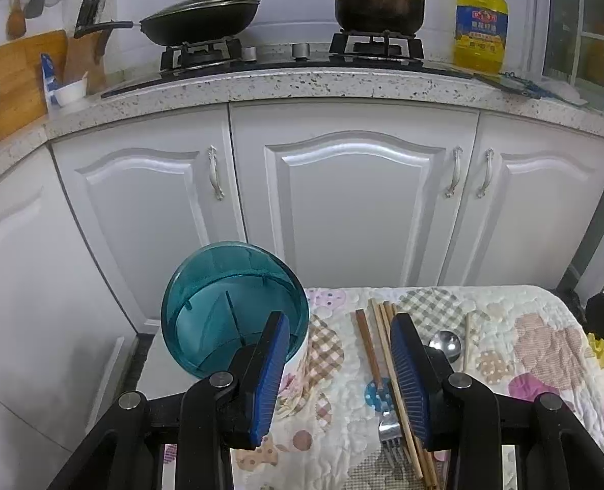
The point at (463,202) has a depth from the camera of 58 centimetres.
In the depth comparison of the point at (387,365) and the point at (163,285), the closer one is the point at (387,365).
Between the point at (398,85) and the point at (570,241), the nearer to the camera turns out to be the point at (398,85).
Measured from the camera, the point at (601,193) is 52 centimetres away.
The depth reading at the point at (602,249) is 56 centimetres.
